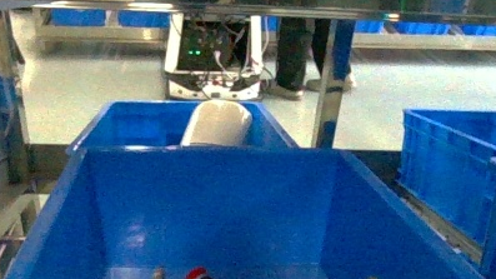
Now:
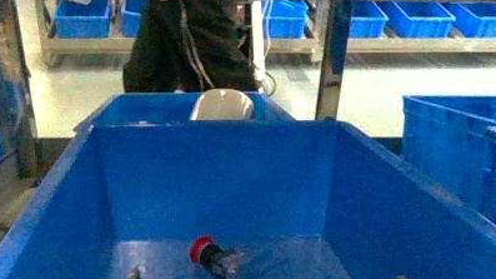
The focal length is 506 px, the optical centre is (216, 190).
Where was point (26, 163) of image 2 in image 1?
[18, 170]
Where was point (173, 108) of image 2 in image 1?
[168, 117]
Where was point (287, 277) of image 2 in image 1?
out of view
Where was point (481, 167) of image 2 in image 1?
[483, 193]
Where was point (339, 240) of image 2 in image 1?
[336, 273]
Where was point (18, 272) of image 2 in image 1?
out of view
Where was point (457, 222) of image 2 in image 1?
out of view
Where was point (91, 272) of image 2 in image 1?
out of view
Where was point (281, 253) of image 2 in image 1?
out of view
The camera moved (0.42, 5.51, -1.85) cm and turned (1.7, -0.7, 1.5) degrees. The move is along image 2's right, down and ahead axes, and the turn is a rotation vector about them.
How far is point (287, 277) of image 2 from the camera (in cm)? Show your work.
Same point in image 1: out of view, so can't triangulate
Depth ≈ 63.0 cm
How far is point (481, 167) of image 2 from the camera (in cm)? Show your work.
Same point in image 1: (483, 193)
Lens distortion: small
Without the rotation = (483, 193) rotated by (-1.7, 0.7, -1.5) degrees = (491, 201)
Shift in y = 201 − 167 = 34 px
Pixels from centre = 201 − 190 = 11 px
Depth = (focal length × move down − pixels from centre × move ahead) ÷ shift = (506 × 5.51 − 11 × (-1.85)) ÷ 34 = (2788.06 − (-20.35)) ÷ 34 = 2808.41 ÷ 34 = 82.6 cm
